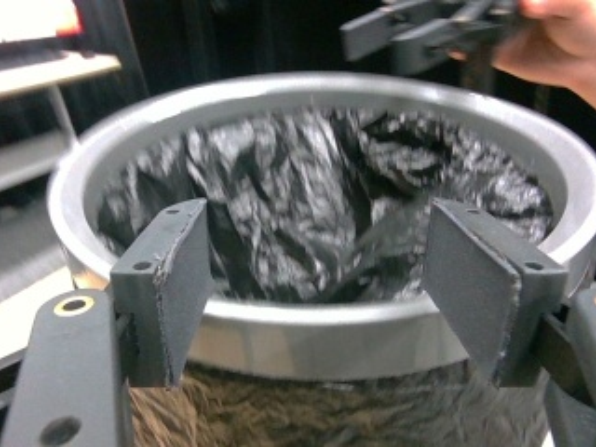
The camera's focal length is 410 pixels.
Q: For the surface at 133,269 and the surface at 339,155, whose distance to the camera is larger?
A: Farther: the surface at 339,155
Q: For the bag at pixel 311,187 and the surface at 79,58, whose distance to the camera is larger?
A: Farther: the surface at 79,58
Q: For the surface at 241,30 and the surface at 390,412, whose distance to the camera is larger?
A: Farther: the surface at 241,30
